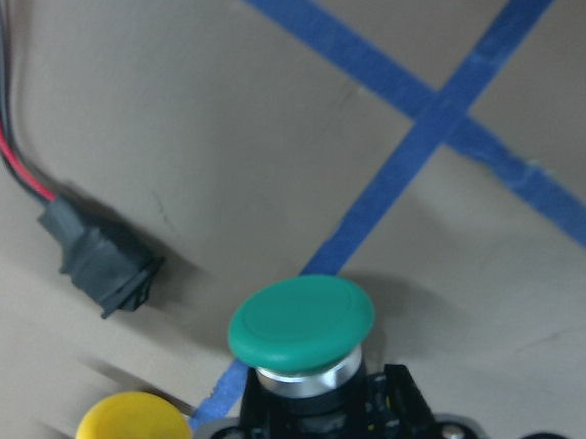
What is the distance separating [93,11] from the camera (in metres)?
0.127

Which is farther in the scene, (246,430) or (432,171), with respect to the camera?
(432,171)

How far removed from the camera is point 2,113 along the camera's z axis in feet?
0.443

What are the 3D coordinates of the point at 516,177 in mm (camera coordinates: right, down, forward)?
(66, -12, 140)

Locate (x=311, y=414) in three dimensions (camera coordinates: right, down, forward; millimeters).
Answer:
(5, 52, 125)

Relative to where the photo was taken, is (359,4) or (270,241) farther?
(270,241)

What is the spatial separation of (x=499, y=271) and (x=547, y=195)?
28mm

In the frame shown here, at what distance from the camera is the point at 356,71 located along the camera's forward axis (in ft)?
0.430

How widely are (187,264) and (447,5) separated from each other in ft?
0.348

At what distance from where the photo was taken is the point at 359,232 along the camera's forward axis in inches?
5.77

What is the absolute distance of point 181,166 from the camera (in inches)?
5.54

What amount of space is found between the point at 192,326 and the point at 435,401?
0.090 m

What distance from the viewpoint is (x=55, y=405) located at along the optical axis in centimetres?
17.0

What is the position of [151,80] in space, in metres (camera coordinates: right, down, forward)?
(-0.040, -0.039, 0.133)

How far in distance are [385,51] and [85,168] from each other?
0.093 metres

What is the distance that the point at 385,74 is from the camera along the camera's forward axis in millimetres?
131

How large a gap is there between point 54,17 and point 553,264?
164mm

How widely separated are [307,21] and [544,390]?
0.146 metres

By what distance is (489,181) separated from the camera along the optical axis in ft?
0.462

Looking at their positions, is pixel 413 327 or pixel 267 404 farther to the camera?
pixel 413 327

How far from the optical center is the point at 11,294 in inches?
6.12
